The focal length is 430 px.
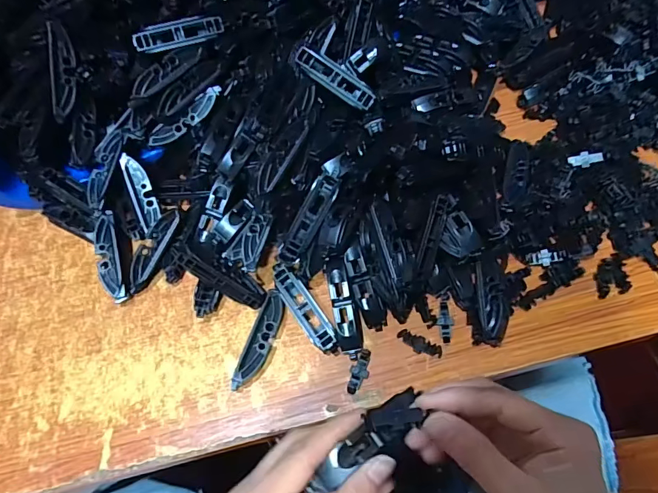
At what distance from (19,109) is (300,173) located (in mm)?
252

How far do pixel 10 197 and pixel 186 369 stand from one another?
22.1 centimetres

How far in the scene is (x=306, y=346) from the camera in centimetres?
34.0

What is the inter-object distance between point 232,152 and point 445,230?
18.3 cm

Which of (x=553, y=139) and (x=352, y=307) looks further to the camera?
(x=553, y=139)

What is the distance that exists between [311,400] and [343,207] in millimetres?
148

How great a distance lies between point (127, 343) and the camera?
345 millimetres

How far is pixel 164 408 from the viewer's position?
322 mm

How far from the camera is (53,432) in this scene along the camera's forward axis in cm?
31.6

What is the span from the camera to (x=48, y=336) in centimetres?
34.9

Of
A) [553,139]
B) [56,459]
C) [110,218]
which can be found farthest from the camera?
[553,139]

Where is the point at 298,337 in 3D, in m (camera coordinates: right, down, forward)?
(-0.024, 0.074, 0.344)

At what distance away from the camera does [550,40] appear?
1.608 feet

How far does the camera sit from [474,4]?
0.45 meters

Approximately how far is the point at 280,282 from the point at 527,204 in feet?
0.73

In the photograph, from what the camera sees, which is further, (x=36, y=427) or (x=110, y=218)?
(x=110, y=218)

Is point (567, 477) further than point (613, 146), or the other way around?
point (613, 146)

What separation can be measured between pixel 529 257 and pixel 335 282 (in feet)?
0.55

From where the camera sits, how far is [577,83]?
1.396 ft

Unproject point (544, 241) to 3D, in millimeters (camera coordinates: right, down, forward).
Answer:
(181, -4, 358)

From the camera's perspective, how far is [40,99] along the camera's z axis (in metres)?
0.38

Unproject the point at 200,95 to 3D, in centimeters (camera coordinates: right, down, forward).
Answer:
(-11.3, -13.3, 37.4)

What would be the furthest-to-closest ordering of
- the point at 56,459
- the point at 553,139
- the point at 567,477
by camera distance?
the point at 553,139 → the point at 56,459 → the point at 567,477
